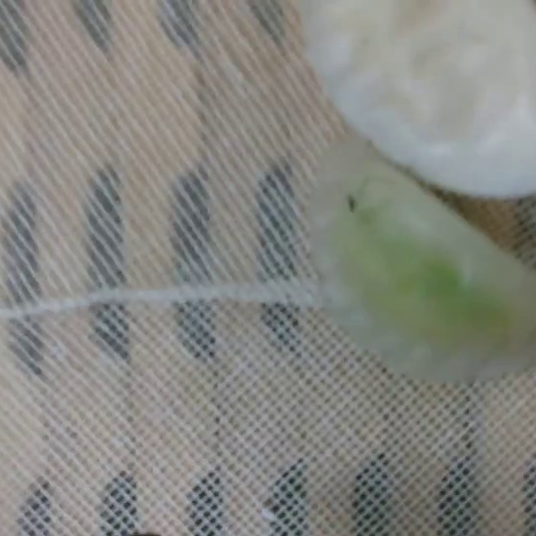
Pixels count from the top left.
Give me the longest visible dimension of the green dumpling.
1. 10 centimeters
2. 6 centimeters
3. 4 centimeters
4. 16 centimeters
Answer:
3.
Is the breadth of the green dumpling smaller than 3.5 centimeters?
1. No
2. Yes
Answer:
2.
Please tell me the depth of the green dumpling as seen from the camera.
1. 12 centimeters
2. 23 centimeters
Answer:
1.
